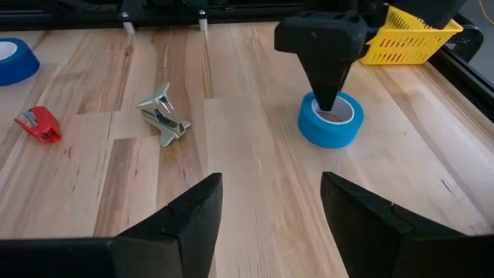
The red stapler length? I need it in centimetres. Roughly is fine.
4 centimeters
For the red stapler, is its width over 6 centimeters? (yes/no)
no
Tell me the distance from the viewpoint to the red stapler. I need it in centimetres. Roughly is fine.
22 centimeters
